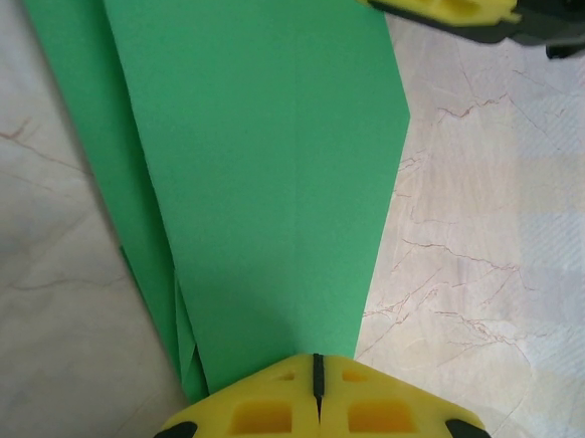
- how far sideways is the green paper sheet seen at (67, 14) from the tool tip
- Left 3.9 cm
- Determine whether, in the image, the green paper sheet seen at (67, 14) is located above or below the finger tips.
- Above
